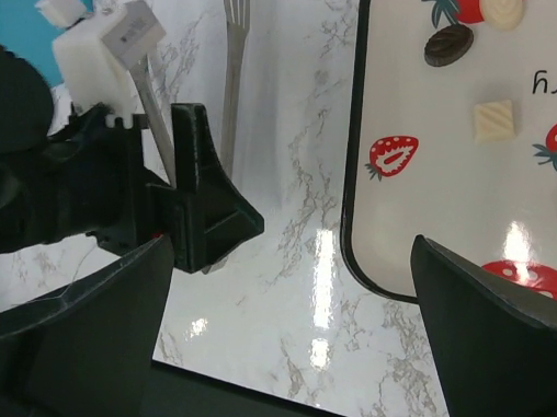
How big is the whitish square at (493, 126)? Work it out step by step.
Real size ≈ 2.7 cm
Edges: (491, 102), (495, 140)
Apparent size = √((495 - 491)² + (140 - 102)²) = 38 px
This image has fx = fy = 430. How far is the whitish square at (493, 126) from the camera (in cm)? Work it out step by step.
Depth = focal length · real size / apparent size = 430 · 2.7 / 38 = 30.6 cm
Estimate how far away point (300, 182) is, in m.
0.369
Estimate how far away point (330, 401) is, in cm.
35.9
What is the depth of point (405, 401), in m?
0.333
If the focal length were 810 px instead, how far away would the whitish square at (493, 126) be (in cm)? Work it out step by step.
Depth = focal length · real size / apparent size = 810 · 2.7 / 38 = 57.6 cm
